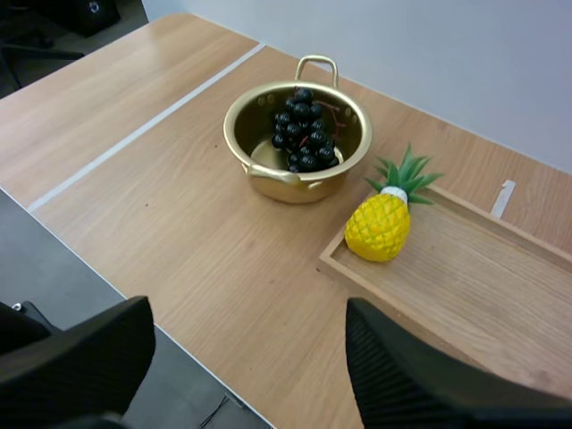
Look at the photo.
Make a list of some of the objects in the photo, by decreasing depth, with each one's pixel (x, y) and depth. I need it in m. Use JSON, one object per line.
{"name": "gold metal pot", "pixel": [248, 127], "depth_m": 0.431}
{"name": "wooden tray", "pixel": [479, 289], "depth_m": 0.345}
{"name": "yellow toy pineapple", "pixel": [377, 231], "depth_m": 0.318}

